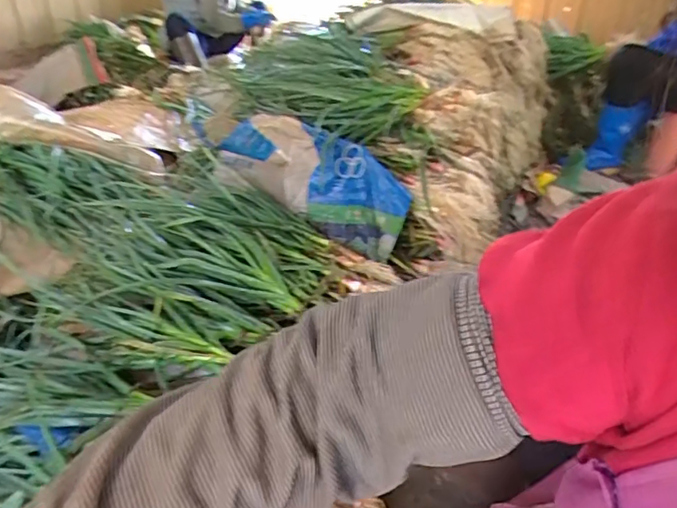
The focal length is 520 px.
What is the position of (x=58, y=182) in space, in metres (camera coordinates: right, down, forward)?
(-0.619, -0.158, 1.118)

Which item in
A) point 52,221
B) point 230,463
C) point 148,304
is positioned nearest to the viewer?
point 230,463

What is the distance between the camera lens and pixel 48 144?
1.20 metres

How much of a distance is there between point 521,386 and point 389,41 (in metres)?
1.34

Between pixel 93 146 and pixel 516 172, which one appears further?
pixel 516 172

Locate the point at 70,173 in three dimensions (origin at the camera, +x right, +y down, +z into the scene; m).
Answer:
(-0.595, -0.178, 1.124)

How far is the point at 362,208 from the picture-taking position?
0.97 meters

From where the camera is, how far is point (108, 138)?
4.248 ft

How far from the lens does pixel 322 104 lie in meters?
1.07

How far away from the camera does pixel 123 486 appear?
25.9cm

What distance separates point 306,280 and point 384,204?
245mm

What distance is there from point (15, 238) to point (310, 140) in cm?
64.0

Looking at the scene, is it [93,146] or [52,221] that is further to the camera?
[93,146]

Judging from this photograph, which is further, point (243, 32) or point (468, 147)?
point (243, 32)

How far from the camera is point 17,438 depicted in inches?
26.36

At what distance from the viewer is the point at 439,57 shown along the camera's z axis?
1.35m

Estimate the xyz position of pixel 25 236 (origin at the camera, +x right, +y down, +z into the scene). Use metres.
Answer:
(-0.646, -0.037, 1.041)

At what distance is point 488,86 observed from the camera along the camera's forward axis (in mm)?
1417

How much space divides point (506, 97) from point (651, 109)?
735 millimetres

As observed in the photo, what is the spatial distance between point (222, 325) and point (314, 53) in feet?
2.20

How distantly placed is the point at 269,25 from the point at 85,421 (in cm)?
182.4

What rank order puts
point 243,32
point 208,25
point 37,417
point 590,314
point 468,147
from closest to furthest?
1. point 590,314
2. point 37,417
3. point 468,147
4. point 208,25
5. point 243,32

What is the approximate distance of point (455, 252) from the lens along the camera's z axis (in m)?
1.04
